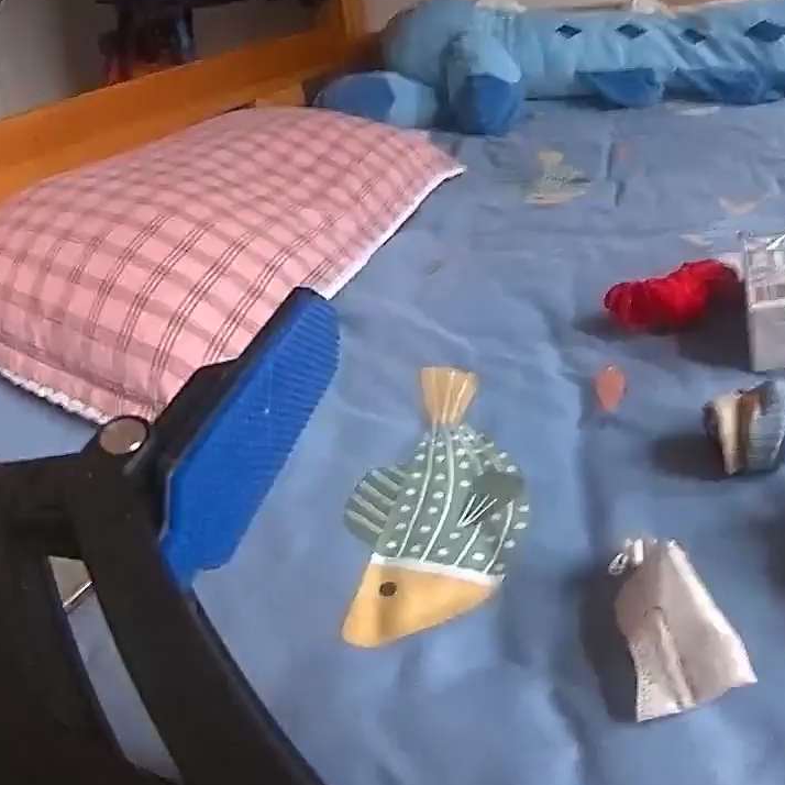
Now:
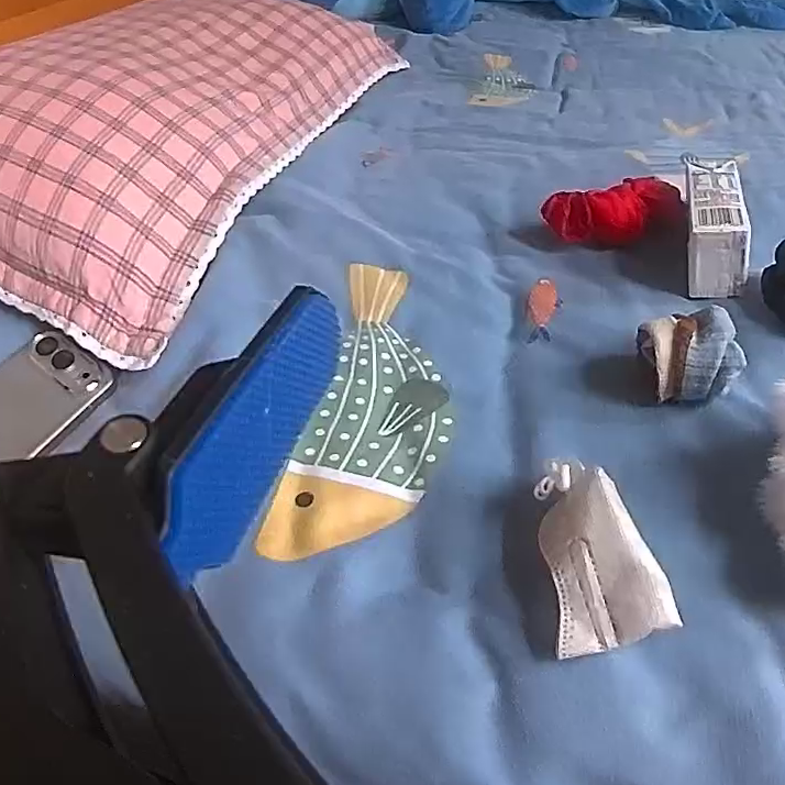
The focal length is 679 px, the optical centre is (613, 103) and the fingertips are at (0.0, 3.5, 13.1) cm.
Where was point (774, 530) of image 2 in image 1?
out of view
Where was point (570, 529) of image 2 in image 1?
[644, 599]
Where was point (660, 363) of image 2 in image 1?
[725, 437]
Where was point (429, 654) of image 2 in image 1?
[512, 723]
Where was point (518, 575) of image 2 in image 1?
[596, 646]
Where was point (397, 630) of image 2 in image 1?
[481, 703]
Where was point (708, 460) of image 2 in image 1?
[777, 526]
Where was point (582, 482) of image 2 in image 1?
[654, 554]
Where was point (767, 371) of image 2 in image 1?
out of view
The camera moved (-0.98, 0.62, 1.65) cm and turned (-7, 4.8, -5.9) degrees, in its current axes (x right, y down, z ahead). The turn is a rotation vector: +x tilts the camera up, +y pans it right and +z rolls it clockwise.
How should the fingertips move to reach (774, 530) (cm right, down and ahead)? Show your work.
Match in image 1: out of view, so can't triangulate
Depth ~ 24.3 cm
Right of the camera ~ 6.9 cm
Down from the camera ~ 18.3 cm
Offset = (right, down, depth) - fingertips = (6.9, 18.3, 24.3) - (0.0, 3.5, 13.1) = (6.9, 14.8, 11.2) cm
Would closing now pinch that exact spot? no
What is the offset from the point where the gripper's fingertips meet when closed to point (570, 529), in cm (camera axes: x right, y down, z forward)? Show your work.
Match in image 1: (644, 599)
Lens distortion: too large to triangulate
Depth ~ 23.0 cm
Right of the camera ~ -1.7 cm
Down from the camera ~ 16.9 cm
Offset = (right, down, depth) - fingertips = (-1.7, 16.9, 23.0) - (0.0, 3.5, 13.1) = (-1.7, 13.4, 9.9) cm
Would closing now pinch that exact spot? no
